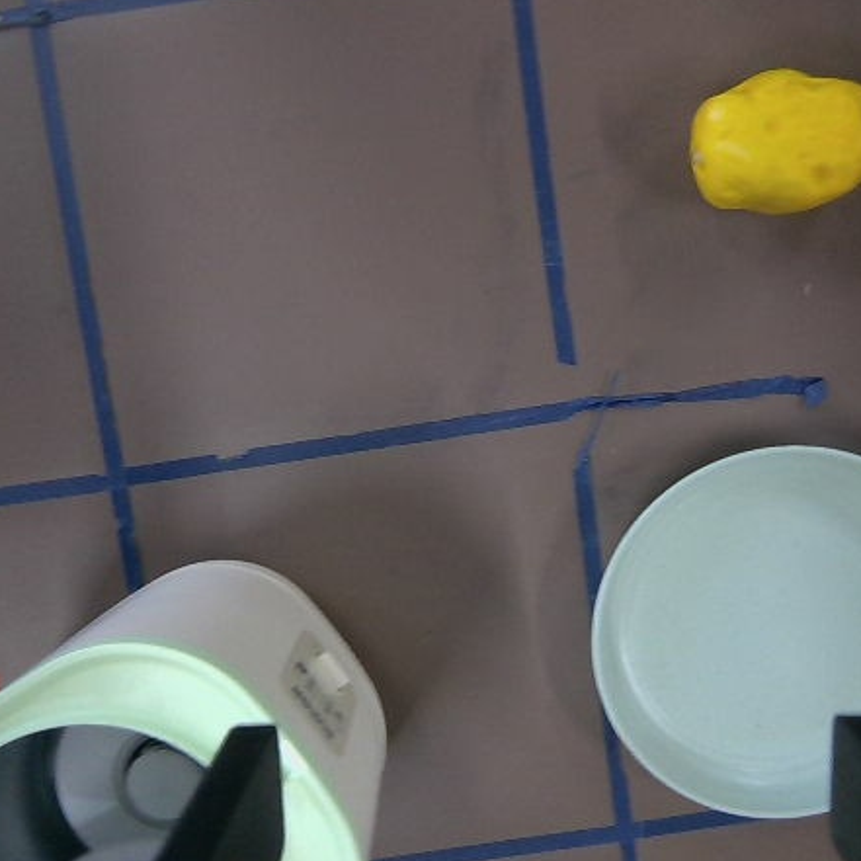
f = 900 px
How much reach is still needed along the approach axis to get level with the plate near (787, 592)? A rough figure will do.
The plate is 309 millimetres ahead.
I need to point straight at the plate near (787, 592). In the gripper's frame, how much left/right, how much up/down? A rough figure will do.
Move the gripper 147 millimetres to the right and 66 millimetres down.
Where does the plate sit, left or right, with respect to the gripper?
Pretty sure it's right.
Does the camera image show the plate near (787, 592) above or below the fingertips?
In the camera image, the plate near (787, 592) is above the fingertips.
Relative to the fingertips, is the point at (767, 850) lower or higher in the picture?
The point at (767, 850) is lower in the picture.
